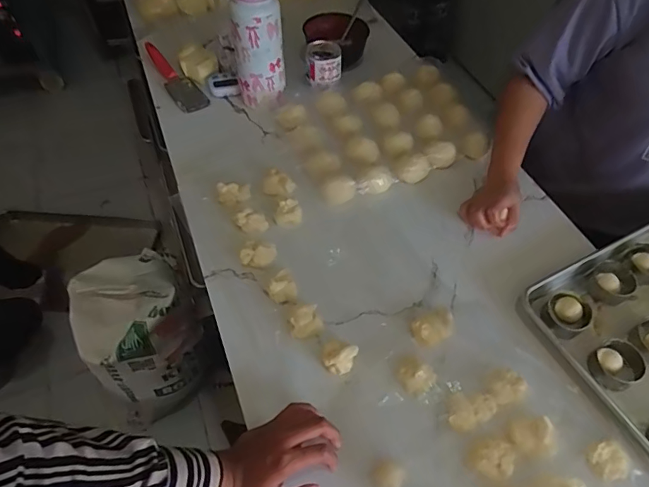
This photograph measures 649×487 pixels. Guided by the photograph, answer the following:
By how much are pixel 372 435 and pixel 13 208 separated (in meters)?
1.81

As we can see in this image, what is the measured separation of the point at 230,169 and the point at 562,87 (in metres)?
0.60

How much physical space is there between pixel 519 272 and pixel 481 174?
0.746ft

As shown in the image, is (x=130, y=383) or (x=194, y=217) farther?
(x=130, y=383)

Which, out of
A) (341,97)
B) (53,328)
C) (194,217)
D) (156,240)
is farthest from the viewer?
(156,240)

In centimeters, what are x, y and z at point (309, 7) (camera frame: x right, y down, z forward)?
(-3.7, -63.4, 129.4)

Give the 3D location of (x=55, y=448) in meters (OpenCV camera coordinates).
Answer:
(-0.218, 0.167, 0.395)

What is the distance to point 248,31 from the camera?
2.689ft

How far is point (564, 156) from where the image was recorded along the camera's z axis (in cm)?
90.0

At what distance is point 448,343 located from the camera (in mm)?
637

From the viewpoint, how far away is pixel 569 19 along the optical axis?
704 millimetres

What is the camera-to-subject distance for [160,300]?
108.2 cm

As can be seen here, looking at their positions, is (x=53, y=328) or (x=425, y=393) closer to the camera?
(x=425, y=393)

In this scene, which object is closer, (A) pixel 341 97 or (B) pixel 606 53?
(B) pixel 606 53

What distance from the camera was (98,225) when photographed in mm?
1798

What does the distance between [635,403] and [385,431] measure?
35.4cm

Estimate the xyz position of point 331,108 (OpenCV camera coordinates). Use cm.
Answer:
(1.6, -25.6, 91.2)

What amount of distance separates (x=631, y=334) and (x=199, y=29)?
1.08 m

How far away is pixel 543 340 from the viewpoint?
63.6cm

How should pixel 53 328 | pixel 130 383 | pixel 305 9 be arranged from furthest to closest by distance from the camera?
pixel 53 328
pixel 305 9
pixel 130 383

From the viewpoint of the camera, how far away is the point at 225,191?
0.79m

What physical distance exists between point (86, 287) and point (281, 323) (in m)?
0.73

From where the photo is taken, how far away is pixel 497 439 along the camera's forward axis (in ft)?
1.74
